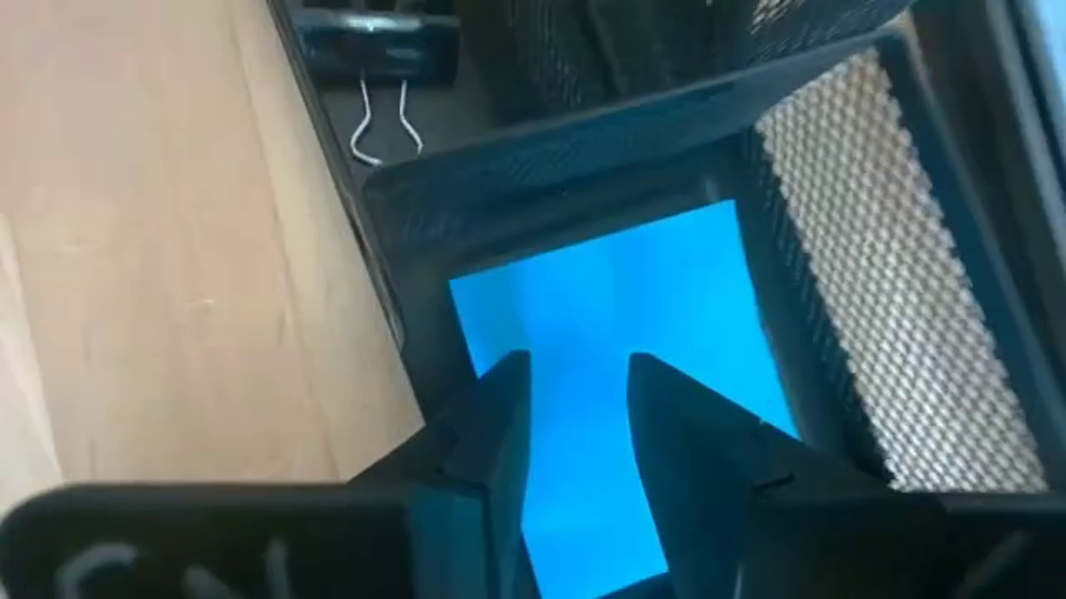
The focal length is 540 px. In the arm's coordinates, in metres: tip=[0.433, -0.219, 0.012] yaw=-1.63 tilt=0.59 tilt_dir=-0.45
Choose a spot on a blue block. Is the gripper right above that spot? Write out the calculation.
Blue block: at (617, 316)
Going straight down, the gripper lands at: (573, 389)
Gap right in the image ~ 0.009 m
Gap up in the image ~ 0.016 m
Image right, in the arm's axes = (cos(yaw), sin(yaw)) = (cos(-1.63), sin(-1.63)) = (-0.059, -0.998)
Image up, in the arm's axes = (-sin(yaw), cos(yaw)) = (0.998, -0.059)
Move = gap right * image right + gap up * image up = 0.009 * (-0.059, -0.998) + 0.016 * (0.998, -0.059) = (0.015, -0.010) m
New position = tip + move = (0.433, -0.219) + (0.015, -0.010) = (0.448, -0.229) m
Distance to move = sqrt(0.015**2 + (-0.010)**2) = 0.018 m
Lined up (within 0.02 m)? 0.018 < 0.02, so yes
